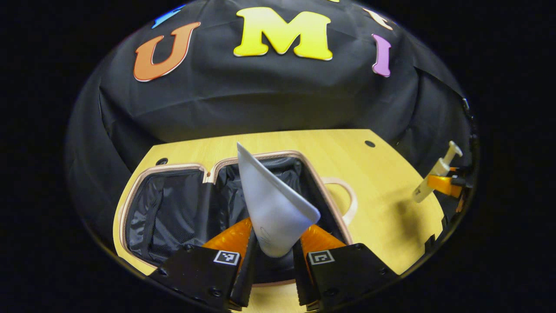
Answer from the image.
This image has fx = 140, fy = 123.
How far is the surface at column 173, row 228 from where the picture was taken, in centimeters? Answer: 17.8 centimetres
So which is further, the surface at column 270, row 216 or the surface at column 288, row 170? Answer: the surface at column 288, row 170
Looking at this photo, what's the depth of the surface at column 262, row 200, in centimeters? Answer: 8.7 centimetres
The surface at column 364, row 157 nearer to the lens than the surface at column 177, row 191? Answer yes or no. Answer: no
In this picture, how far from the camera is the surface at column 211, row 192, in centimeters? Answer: 22.4 centimetres
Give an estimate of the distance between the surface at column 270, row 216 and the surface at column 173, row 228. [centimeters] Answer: 24.7 centimetres
